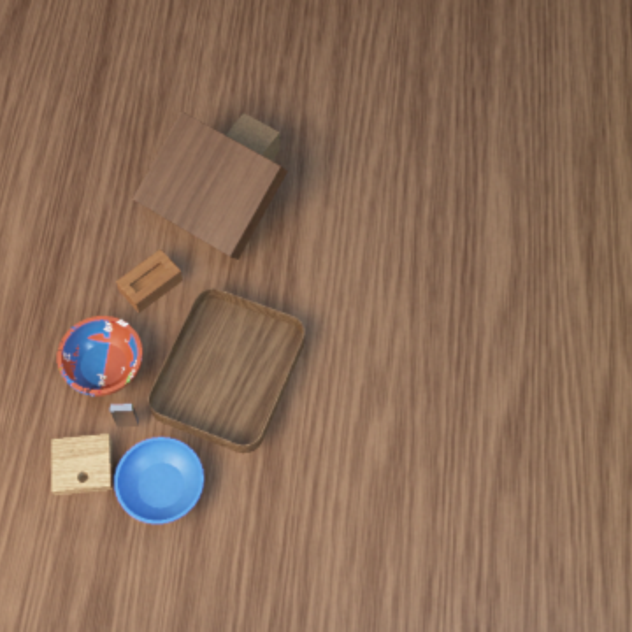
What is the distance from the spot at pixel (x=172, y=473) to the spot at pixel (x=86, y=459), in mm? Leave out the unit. 91
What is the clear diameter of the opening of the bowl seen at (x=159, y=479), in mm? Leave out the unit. 85
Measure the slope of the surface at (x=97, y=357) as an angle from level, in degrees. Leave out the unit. 1
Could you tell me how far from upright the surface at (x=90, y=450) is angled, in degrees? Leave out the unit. 90
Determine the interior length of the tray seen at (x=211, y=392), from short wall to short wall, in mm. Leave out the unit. 157
